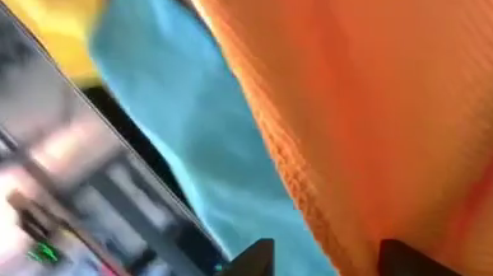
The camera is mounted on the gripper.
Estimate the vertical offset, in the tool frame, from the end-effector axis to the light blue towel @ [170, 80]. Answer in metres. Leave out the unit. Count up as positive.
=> 0.029
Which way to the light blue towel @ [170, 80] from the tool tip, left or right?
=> left
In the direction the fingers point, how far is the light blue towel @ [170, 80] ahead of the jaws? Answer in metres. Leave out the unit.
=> 0.181
